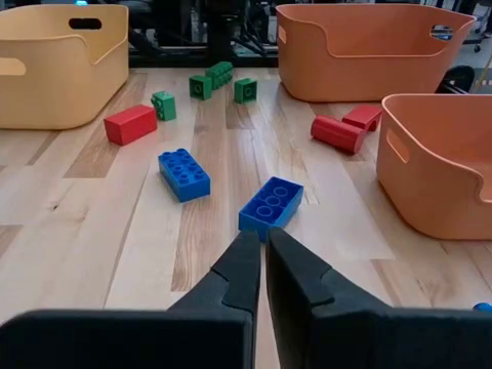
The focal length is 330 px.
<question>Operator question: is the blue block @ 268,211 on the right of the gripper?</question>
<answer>Yep.</answer>
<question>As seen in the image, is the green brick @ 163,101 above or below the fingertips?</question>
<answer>Above.</answer>
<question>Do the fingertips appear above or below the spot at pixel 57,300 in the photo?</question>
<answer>Above.</answer>
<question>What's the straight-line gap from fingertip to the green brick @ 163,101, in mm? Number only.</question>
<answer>385</answer>
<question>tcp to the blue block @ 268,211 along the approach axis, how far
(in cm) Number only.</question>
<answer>16.0</answer>
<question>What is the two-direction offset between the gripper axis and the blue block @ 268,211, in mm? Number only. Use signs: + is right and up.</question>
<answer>(25, -63)</answer>
